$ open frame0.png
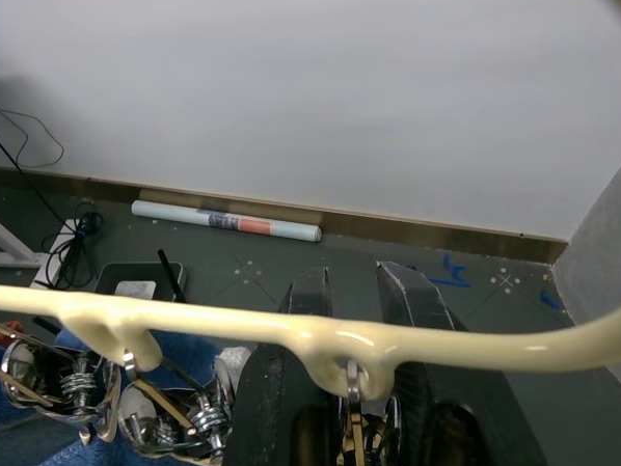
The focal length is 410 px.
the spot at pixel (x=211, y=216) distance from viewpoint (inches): 48
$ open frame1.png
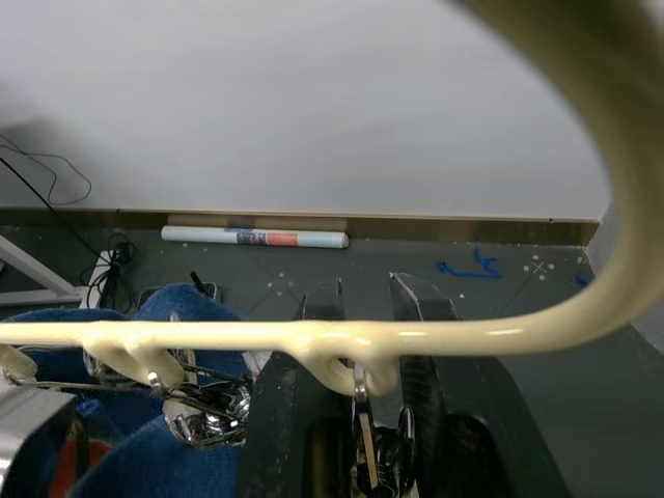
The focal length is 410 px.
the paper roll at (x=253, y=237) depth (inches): 49
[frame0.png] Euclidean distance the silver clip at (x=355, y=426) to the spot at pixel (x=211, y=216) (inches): 46
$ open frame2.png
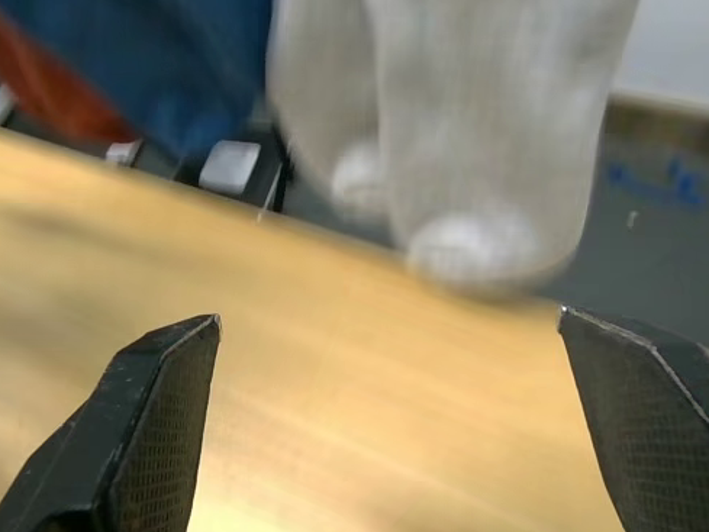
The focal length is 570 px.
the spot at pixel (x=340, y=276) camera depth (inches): 14
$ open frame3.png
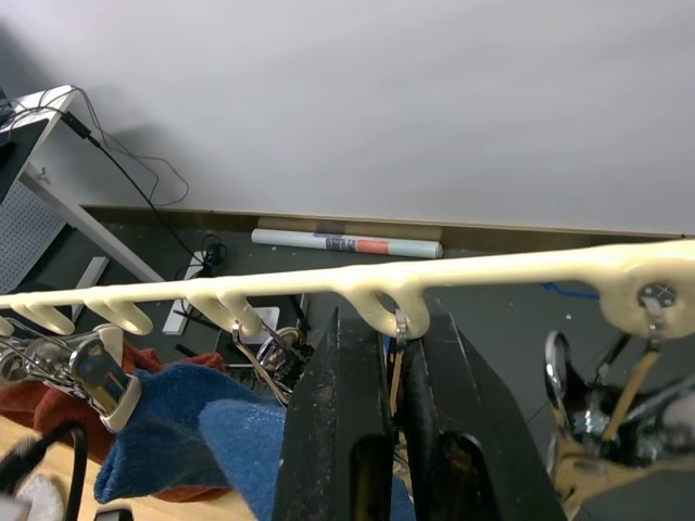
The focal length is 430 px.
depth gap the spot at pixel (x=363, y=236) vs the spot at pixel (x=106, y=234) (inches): 8
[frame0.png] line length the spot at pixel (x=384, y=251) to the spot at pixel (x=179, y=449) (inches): 42
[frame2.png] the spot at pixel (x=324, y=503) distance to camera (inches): 11
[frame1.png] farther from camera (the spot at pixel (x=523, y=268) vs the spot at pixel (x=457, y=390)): spot at pixel (x=523, y=268)
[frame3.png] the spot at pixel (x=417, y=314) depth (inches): 3
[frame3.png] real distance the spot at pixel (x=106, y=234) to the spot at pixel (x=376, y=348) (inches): 47
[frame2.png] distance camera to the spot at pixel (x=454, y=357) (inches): 12
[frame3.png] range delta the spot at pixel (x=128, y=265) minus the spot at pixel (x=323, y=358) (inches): 43
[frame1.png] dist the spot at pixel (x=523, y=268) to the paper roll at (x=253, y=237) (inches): 31
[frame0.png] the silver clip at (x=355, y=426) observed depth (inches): 3
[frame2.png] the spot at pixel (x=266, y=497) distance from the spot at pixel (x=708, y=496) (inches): 10
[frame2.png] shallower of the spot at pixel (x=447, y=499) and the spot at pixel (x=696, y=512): spot at pixel (x=696, y=512)
